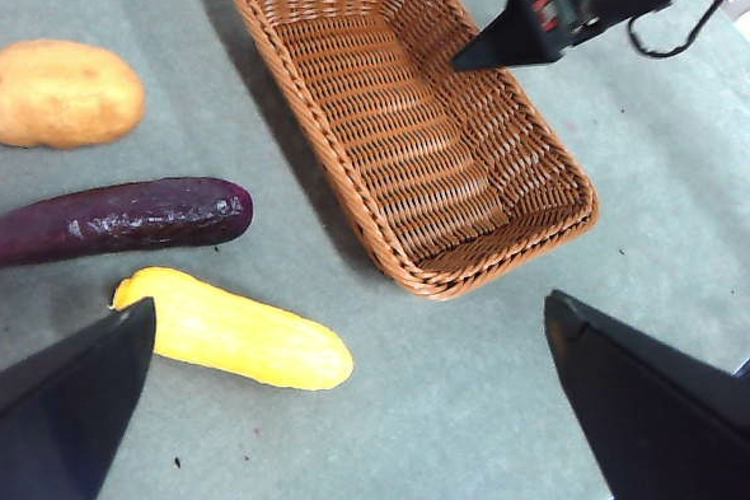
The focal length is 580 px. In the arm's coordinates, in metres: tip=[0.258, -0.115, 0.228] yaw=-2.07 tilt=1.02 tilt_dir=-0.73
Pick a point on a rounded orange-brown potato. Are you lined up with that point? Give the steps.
Rounded orange-brown potato: at (59, 93)
Going straight down, the gripper lands at: (211, 480)
Error right in the picture ≈ -0.118 m
Error up in the picture ≈ 0.181 m
Picture right, in the arm's axes = (cos(yaw), sin(yaw)) = (cos(-2.07), sin(-2.07)) = (-0.479, -0.878)
Picture up, in the arm's axes = (-sin(yaw), cos(yaw)) = (0.878, -0.479)
Move = error right × picture right + error up × picture up = -0.118 × (-0.479, -0.878) + 0.181 × (0.878, -0.479) = (0.215, 0.017) m
Goal = tip + move = (0.258, -0.115) + (0.215, 0.017) = (0.473, -0.098) m
Length of the move = √(0.215² + 0.017²) = 0.216 m
Lined up (within 0.02 m)? 0.216 ≥ 0.02, so no
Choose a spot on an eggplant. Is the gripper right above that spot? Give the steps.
Eggplant: at (169, 213)
Going straight down, the gripper lands at: (211, 480)
Error right in the picture ≈ -0.048 m
Error up in the picture ≈ 0.128 m
Picture right, in the arm's axes = (cos(yaw), sin(yaw)) = (cos(-2.07), sin(-2.07)) = (-0.479, -0.878)
Picture up, in the arm's axes = (-sin(yaw), cos(yaw)) = (0.878, -0.479)
Move = error right × picture right + error up × picture up = -0.048 × (-0.479, -0.878) + 0.128 × (0.878, -0.479) = (0.135, -0.019) m
Goal = tip + move = (0.258, -0.115) + (0.135, -0.019) = (0.393, -0.134) m
Length of the move = √(0.135² + (-0.019)²) = 0.136 m
Lined up (within 0.02 m)? 0.136 ≥ 0.02, so no
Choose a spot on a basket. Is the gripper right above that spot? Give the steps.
Basket: at (458, 187)
Going straight down, the gripper lands at: (211, 480)
Error right in the picture ≈ 0.163 m
Error up in the picture ≈ 0.217 m
Picture right, in the arm's axes = (cos(yaw), sin(yaw)) = (cos(-2.07), sin(-2.07)) = (-0.479, -0.878)
Picture up, in the arm's axes = (-sin(yaw), cos(yaw)) = (0.878, -0.479)
Move = error right × picture right + error up × picture up = 0.163 × (-0.479, -0.878) + 0.217 × (0.878, -0.479) = (0.112, -0.247) m
Goal = tip + move = (0.258, -0.115) + (0.112, -0.247) = (0.370, -0.362) m
Length of the move = √(0.112² + (-0.247)²) = 0.271 m
Lined up (within 0.02 m)? 0.271 ≥ 0.02, so no
